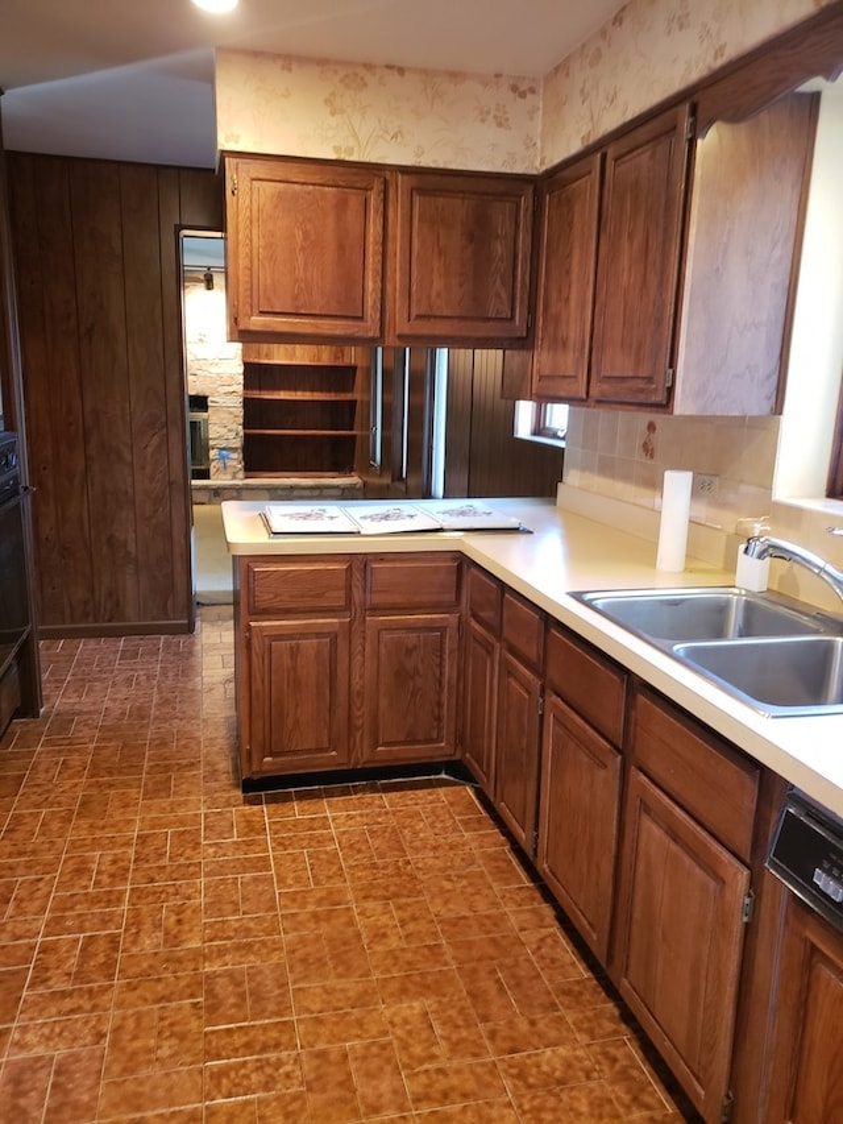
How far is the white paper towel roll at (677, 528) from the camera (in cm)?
243.0
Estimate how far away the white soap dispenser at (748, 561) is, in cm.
218.2
